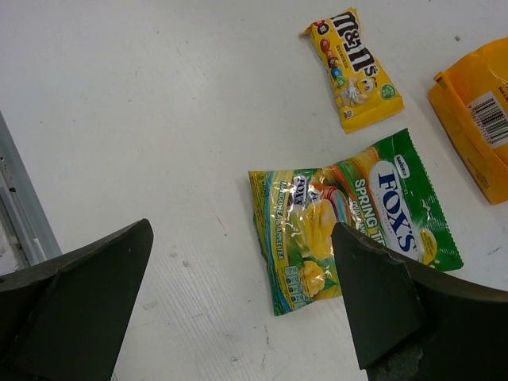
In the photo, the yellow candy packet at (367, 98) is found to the right of the gripper.
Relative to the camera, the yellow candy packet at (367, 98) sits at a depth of 31 cm.
